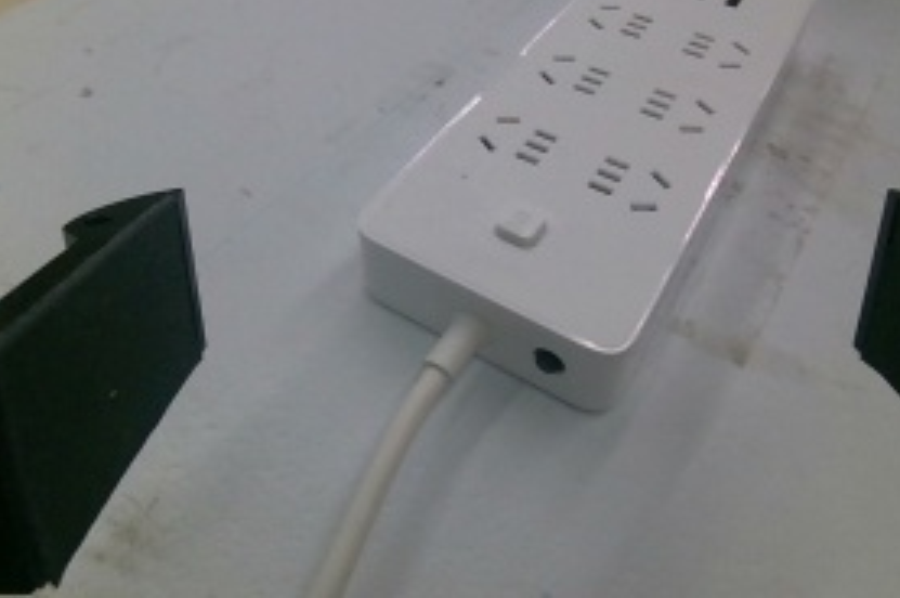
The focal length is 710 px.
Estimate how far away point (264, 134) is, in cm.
27.8
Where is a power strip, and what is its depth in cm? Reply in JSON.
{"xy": [534, 225], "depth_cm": 20.1}
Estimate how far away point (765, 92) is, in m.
0.25
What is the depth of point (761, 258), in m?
0.23
